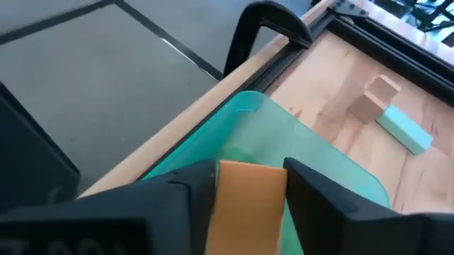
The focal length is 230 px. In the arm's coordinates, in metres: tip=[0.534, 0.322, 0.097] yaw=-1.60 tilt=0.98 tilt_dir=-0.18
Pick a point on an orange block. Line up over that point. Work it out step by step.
Orange block: at (244, 202)
Spot straight below the gripper: (250, 169)
Error right in the image ~ -0.005 m
Error up in the image ~ -0.017 m
Image right, in the arm's axes = (cos(yaw), sin(yaw)) = (cos(-1.60), sin(-1.60)) = (-0.029, -1.000)
Image up, in the arm's axes = (-sin(yaw), cos(yaw)) = (1.000, -0.029)
Move = error right * image right + error up * image up = -0.005 * (-0.029, -1.000) + (-0.017) * (1.000, -0.029) = (-0.017, 0.005) m
New position = tip + move = (0.534, 0.322) + (-0.017, 0.005) = (0.517, 0.327) m
Length of the move = sqrt((-0.017)**2 + 0.005**2) = 0.018 m
Lined up before moving (within 0.02 m)? 0.018 < 0.02, so yes
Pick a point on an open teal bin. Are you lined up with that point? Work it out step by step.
Open teal bin: at (311, 153)
Spot straight below the gripper: (250, 169)
Error right in the image ~ 0.062 m
Error up in the image ~ 0.038 m
Image right, in the arm's axes = (cos(yaw), sin(yaw)) = (cos(-1.60), sin(-1.60)) = (-0.029, -1.000)
Image up, in the arm's axes = (-sin(yaw), cos(yaw)) = (1.000, -0.029)
Move = error right * image right + error up * image up = 0.062 * (-0.029, -1.000) + 0.038 * (1.000, -0.029) = (0.036, -0.063) m
New position = tip + move = (0.534, 0.322) + (0.036, -0.063) = (0.570, 0.259) m
Length of the move = sqrt(0.036**2 + (-0.063)**2) = 0.073 m
Lined up (within 0.02 m)? 0.073 >= 0.02, so no
